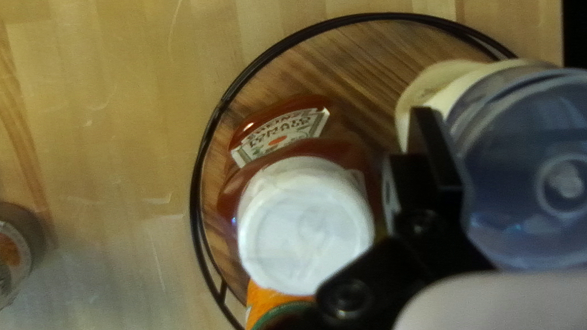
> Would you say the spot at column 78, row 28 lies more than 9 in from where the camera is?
Yes.
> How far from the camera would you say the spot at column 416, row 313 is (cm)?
Roughly 9 cm from the viewpoint.
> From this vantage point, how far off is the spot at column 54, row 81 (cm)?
Roughly 37 cm from the viewpoint.
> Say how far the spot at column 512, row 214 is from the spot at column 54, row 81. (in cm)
Straight line: 31 cm.
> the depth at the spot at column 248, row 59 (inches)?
15 in, roughly.
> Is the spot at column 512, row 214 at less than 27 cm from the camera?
Yes.
